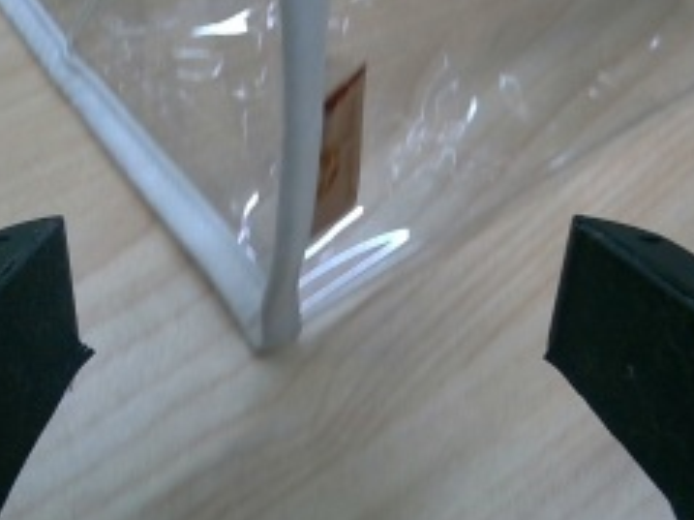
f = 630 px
How far into the scene is the point at (x=442, y=248), counting from the camera in cm? Answer in JSON.
Answer:
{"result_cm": 17}
32cm — is the point at (x=468, y=425) closer than that to the camera? Answer in JSON.
Answer:
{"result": true}
Could you estimate how far the point at (x=268, y=149) is from the camera in cm? Answer in JSON.
Answer:
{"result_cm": 18}
What's the distance from my viewpoint to the point at (x=399, y=303) in cm? Answer in JSON.
Answer:
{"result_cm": 16}
